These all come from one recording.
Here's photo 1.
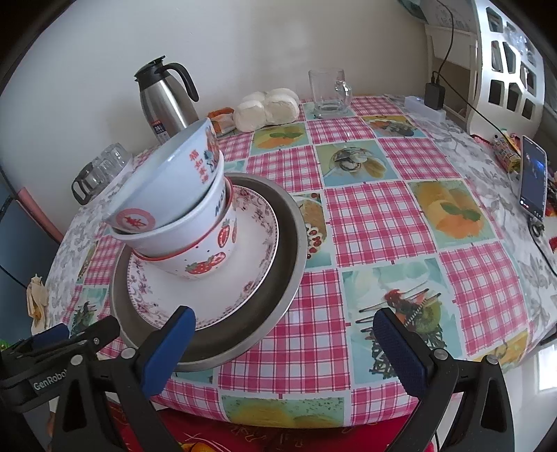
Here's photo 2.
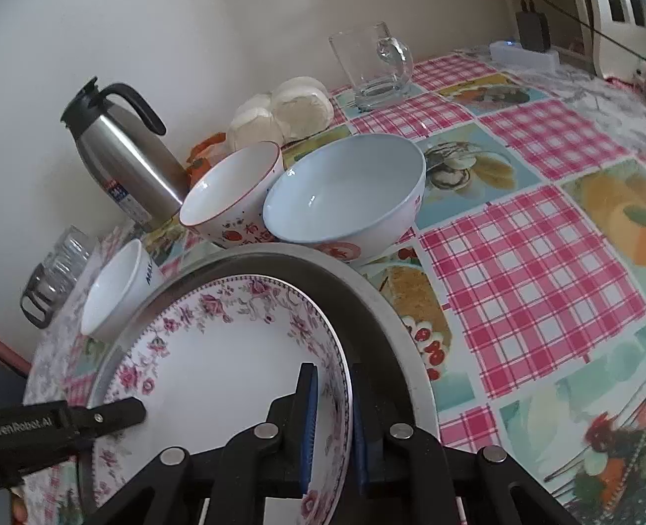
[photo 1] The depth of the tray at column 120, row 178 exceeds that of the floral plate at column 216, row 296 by 33.5 centimetres.
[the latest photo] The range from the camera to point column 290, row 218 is 21.6 centimetres.
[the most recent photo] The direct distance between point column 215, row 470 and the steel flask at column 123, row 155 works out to 46.7 centimetres.
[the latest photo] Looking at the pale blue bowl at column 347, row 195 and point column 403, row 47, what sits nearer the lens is the pale blue bowl at column 347, row 195.
